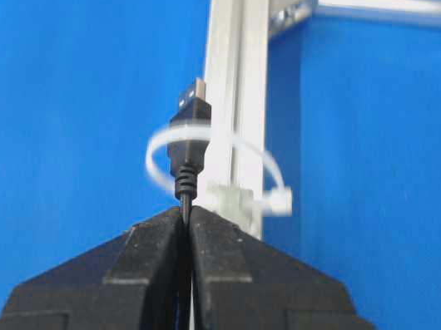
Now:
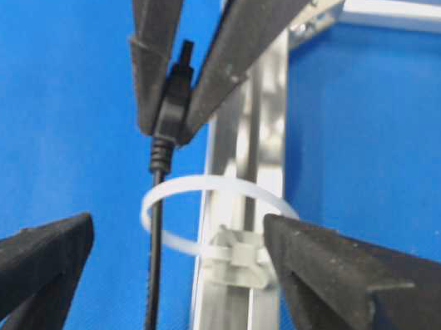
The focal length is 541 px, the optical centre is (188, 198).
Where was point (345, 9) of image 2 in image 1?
[320, 2]
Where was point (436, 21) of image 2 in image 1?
[403, 12]
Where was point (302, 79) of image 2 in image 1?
[282, 64]
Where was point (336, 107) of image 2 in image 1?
[314, 88]
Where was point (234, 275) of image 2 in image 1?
hidden
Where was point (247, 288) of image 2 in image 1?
hidden
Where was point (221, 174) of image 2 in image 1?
hidden
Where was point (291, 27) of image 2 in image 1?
[271, 12]
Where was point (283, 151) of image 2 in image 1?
[264, 121]
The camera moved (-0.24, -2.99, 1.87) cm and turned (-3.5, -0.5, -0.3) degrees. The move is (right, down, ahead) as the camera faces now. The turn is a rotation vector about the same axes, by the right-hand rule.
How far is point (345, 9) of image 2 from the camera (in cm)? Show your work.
Same point in image 1: (320, 2)
Lens distortion: small
Without the rotation = (320, 2) rotated by (3.5, 0.5, 0.3) degrees = (329, -36)
Parallax in y = -36 − 9 = -45 px
Pixels from centre = -36 − 198 = -234 px
Depth = (focal length × move down − pixels from centre × move ahead) / parallax = (541 × (-2.99) − (-234) × 1.87) / (-45) = (-1617.59 − (-437.58)) / (-45) = -1180.01 / (-45) = 26.2 cm
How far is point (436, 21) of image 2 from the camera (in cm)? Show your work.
Same point in image 1: (403, 12)
Lens distortion: small
Without the rotation = (403, 12) rotated by (3.5, 0.5, 0.3) degrees = (415, -25)
Parallax in y = -25 − 21 = -46 px
Pixels from centre = -25 − 198 = -223 px
Depth = (focal length × move down − pixels from centre × move ahead) / parallax = (541 × (-2.99) − (-223) × 1.87) / (-46) = (-1617.59 − (-417.01)) / (-46) = -1200.58 / (-46) = 26.1 cm
